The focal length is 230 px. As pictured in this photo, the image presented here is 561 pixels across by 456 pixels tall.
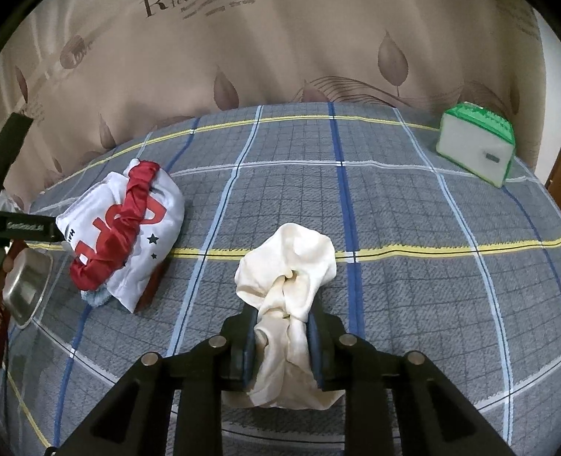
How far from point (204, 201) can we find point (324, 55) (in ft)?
0.891

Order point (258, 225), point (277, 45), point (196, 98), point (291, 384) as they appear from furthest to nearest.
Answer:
point (196, 98) > point (277, 45) > point (258, 225) > point (291, 384)

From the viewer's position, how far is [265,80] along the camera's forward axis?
29.4 cm

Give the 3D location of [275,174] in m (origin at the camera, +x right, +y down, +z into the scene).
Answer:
(-0.005, -0.051, 0.213)

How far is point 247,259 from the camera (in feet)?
0.359

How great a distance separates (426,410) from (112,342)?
0.184m

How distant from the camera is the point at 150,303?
13.6 cm

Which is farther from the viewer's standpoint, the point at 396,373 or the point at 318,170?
the point at 318,170

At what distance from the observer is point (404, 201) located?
170mm

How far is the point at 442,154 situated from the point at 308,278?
0.794 ft

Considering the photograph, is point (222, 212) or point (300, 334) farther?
point (222, 212)

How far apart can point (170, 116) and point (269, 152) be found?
0.244m

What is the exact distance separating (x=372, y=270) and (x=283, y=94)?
30.0 centimetres

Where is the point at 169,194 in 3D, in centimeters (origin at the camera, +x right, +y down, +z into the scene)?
(-9.5, -2.9, 17.6)

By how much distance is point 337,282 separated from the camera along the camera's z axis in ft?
0.428

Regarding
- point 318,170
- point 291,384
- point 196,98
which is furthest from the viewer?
point 196,98

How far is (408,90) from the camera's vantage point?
0.906 ft

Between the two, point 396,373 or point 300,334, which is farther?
point 300,334

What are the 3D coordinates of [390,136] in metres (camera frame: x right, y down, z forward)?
(0.138, -0.117, 0.246)

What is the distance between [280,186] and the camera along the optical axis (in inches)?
7.85

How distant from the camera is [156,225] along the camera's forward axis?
0.156 meters

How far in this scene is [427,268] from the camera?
12.6 centimetres

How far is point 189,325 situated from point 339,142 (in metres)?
0.233
